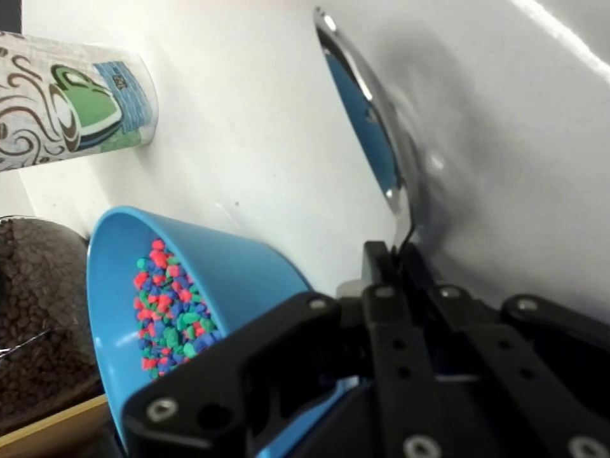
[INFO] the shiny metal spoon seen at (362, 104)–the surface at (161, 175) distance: 209 millimetres
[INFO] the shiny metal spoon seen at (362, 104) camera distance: 147 millimetres
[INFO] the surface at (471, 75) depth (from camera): 142 millimetres
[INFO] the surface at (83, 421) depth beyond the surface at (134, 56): 123 millimetres
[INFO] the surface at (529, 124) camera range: 132 millimetres
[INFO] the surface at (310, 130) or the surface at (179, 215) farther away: the surface at (179, 215)
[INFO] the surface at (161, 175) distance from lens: 320 millimetres
